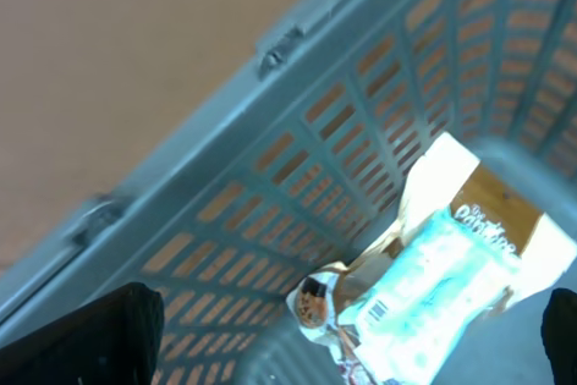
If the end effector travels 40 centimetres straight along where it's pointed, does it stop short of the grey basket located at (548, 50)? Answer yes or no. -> No.
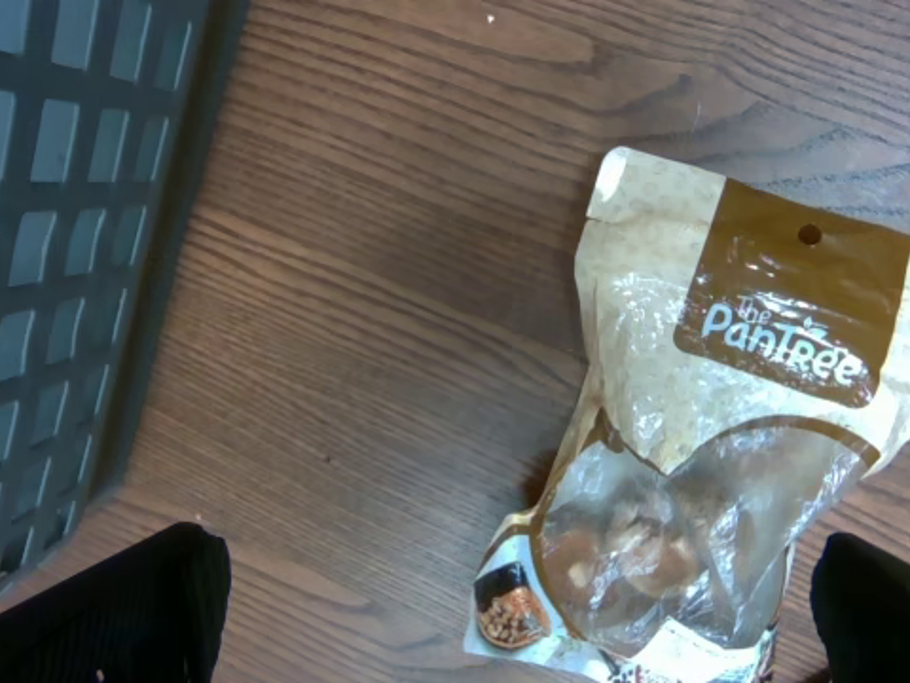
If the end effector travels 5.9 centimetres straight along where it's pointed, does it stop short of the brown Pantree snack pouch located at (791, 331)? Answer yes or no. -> Yes.
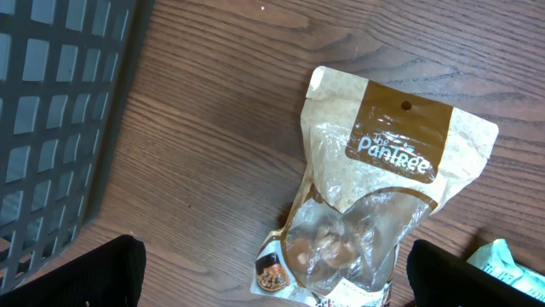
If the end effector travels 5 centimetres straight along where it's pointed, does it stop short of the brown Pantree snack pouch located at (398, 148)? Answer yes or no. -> Yes.
